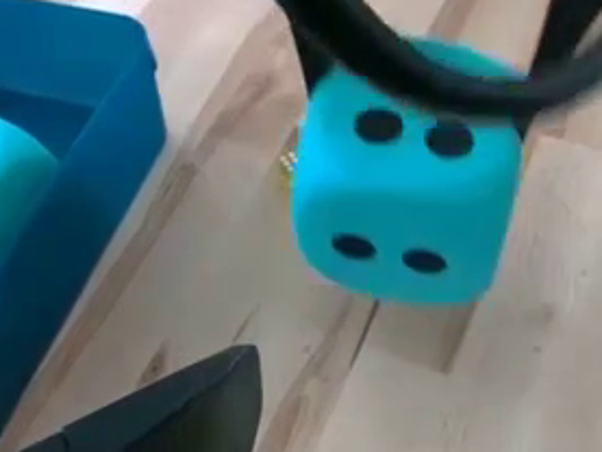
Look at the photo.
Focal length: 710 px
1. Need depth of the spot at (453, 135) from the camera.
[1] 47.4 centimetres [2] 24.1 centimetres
[2]
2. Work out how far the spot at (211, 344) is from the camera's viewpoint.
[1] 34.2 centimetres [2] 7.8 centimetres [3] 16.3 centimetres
[1]
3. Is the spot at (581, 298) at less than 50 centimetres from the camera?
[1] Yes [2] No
[1]
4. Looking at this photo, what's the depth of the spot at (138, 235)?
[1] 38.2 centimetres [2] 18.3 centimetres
[1]
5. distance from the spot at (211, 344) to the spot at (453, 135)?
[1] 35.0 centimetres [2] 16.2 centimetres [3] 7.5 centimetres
[2]
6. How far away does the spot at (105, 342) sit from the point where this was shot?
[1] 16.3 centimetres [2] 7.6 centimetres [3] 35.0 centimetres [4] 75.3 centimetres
[3]
